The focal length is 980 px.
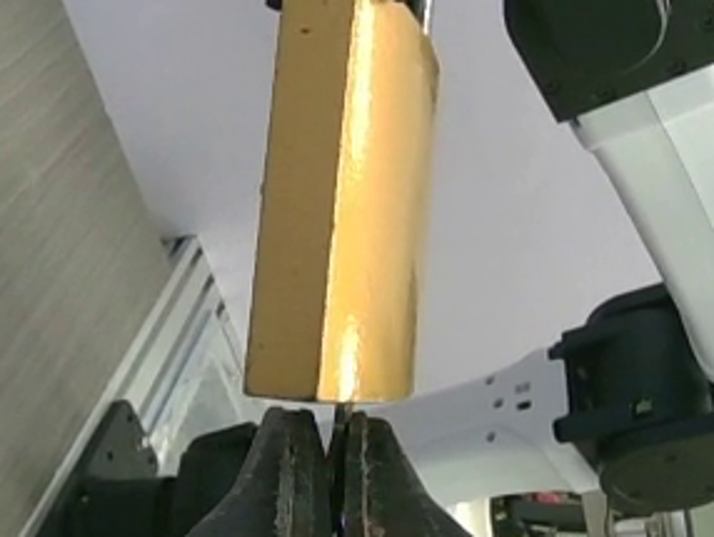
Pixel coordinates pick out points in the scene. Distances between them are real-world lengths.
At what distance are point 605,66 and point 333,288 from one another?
0.764 ft

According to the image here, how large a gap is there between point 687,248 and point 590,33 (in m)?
0.112

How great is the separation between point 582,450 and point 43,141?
414 mm

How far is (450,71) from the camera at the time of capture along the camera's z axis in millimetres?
754

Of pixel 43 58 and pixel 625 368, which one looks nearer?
pixel 625 368

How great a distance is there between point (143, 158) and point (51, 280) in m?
0.205

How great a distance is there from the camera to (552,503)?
5.275ft

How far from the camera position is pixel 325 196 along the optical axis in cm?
11.1

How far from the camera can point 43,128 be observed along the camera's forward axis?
67.2cm

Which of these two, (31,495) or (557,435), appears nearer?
(557,435)

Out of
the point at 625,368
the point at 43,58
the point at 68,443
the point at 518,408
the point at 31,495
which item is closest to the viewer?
the point at 625,368

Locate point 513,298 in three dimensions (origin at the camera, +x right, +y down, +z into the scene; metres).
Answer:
(0.136, 0.027, 0.860)

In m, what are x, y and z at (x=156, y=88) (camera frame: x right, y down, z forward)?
(-0.161, -0.143, 0.789)

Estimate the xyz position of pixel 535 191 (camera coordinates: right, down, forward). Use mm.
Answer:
(145, -62, 801)

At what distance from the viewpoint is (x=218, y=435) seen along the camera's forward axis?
613 millimetres

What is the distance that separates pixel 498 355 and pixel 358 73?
31.64 inches

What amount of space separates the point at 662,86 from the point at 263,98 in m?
0.505

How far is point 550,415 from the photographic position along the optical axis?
0.498m

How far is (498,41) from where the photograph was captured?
0.738 metres

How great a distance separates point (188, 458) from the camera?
60.2cm

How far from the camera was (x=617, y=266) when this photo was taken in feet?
2.710

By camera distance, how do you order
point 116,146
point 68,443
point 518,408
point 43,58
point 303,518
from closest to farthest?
point 303,518 < point 518,408 < point 68,443 < point 43,58 < point 116,146

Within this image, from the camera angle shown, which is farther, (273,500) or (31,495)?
(31,495)
